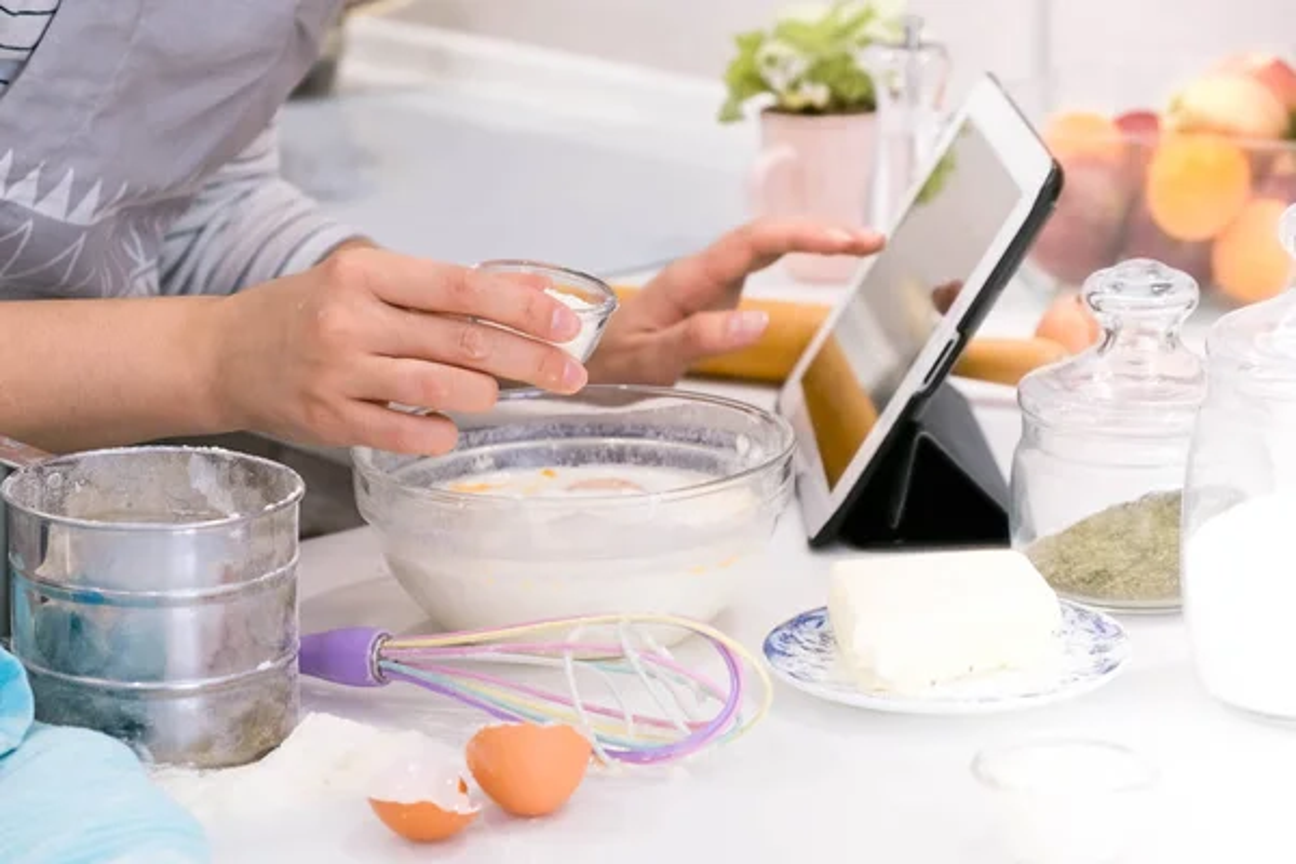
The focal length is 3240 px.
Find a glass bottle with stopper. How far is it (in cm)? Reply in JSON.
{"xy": [1111, 446], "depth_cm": 132.5}
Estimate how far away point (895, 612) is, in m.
1.210
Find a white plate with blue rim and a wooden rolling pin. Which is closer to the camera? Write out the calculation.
White plate with blue rim: at (968, 696), depth ≈ 120.4 cm
Wooden rolling pin: at (811, 318), depth ≈ 169.0 cm
Compare the depths: 120.4 < 169.0
Closer: white plate with blue rim
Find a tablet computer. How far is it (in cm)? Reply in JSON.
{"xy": [916, 301], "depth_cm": 146.2}
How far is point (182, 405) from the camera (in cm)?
138.3
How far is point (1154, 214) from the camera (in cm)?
169.0
